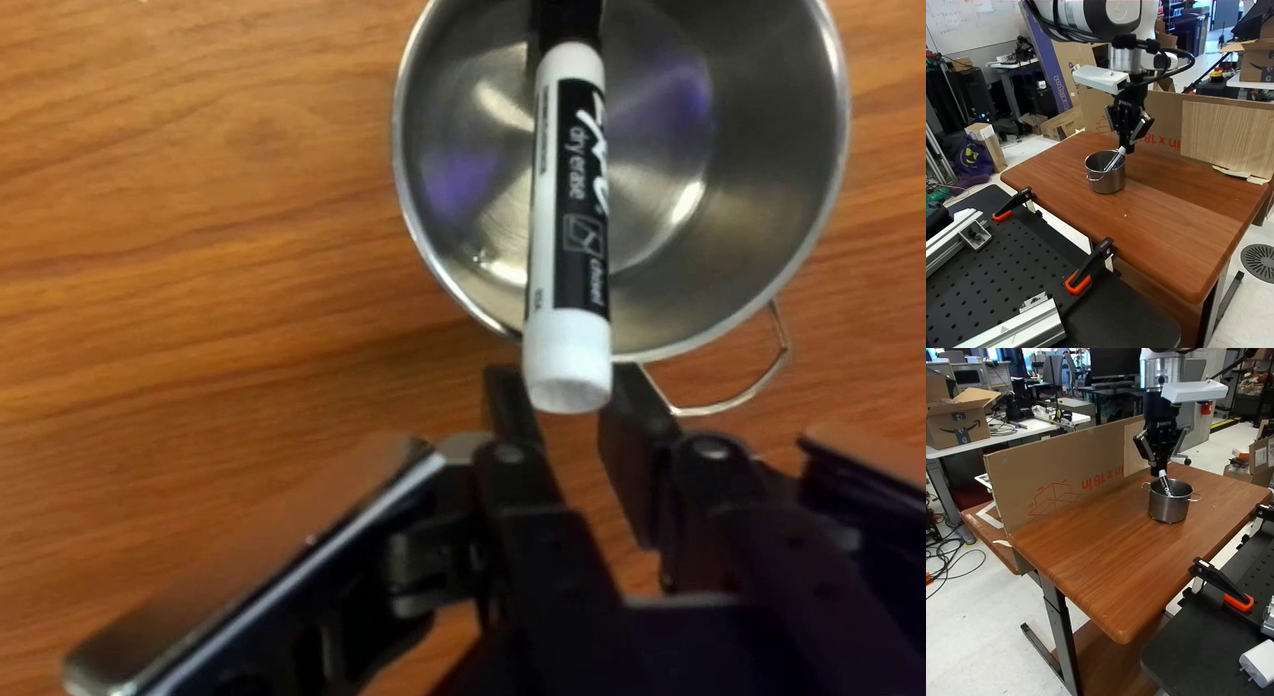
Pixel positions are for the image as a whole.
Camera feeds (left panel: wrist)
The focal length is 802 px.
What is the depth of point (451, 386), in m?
0.254
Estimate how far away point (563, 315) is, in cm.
15.6
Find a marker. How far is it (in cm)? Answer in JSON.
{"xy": [571, 204], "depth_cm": 16.7}
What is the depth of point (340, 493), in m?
0.115
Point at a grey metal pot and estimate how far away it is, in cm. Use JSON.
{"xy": [790, 74], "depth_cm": 17.5}
